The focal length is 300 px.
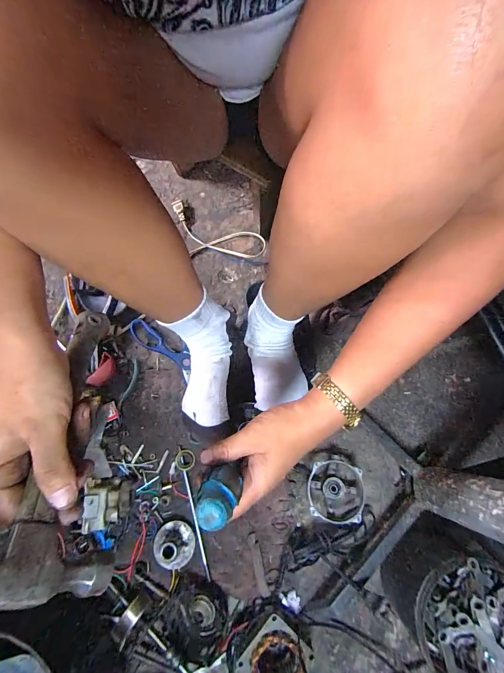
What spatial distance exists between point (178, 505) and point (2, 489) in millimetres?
326

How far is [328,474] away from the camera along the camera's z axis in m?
0.469

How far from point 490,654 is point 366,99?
0.509 metres

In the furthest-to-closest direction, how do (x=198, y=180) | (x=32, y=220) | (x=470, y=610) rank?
(x=198, y=180)
(x=470, y=610)
(x=32, y=220)

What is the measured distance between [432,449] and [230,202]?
1.969 ft

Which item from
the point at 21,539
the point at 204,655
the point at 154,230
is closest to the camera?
the point at 21,539

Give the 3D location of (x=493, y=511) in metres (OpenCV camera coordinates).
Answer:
(0.234, 0.169, 0.294)

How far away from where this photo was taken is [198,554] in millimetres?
447

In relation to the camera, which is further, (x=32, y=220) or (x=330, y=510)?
(x=330, y=510)

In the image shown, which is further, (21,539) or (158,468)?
(158,468)

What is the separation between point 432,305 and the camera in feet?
0.785

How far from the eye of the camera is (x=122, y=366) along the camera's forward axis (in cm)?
53.2

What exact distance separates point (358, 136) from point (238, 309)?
0.442 m

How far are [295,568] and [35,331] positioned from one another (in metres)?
0.452

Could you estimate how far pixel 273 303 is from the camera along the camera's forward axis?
15.35 inches

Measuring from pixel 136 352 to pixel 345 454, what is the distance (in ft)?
1.328

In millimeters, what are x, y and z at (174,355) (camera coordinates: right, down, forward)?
(-137, 34, 535)

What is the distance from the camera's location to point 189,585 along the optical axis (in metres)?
0.445

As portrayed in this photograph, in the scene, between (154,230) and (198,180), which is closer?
(154,230)

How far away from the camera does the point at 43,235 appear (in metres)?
0.230

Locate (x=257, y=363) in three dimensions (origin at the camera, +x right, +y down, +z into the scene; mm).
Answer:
(8, 40, 459)

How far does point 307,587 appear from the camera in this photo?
451 mm

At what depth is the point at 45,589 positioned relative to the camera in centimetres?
17.8
